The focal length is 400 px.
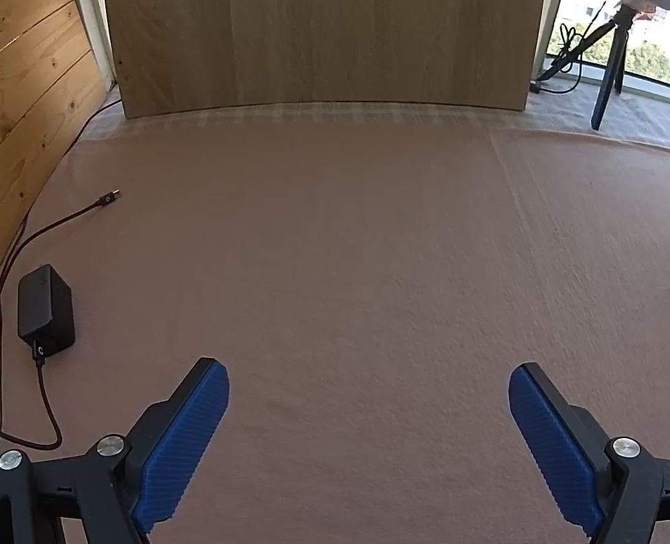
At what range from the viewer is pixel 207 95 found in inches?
18.15

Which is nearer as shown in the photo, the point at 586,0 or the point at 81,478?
the point at 81,478

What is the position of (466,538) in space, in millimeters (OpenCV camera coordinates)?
(77, 169, 198)

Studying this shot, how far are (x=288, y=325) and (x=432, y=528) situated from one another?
0.17 meters

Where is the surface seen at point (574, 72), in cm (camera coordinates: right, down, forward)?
(41.1, -34.6, 53.4)

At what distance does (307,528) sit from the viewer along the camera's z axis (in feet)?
0.69

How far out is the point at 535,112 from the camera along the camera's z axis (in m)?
0.47

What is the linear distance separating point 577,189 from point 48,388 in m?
0.55

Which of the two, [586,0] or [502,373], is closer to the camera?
[502,373]

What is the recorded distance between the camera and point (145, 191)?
38.5cm

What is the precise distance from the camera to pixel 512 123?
447 millimetres

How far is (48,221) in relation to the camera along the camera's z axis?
0.37 metres

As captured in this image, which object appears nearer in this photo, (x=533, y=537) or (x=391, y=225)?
(x=533, y=537)

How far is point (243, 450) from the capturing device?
24.0 centimetres

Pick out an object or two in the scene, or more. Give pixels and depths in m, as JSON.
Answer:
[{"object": "black power adapter", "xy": [46, 312], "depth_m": 0.258}]

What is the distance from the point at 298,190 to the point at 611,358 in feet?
1.05

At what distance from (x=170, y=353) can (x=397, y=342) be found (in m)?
0.17

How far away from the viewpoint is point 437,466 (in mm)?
228
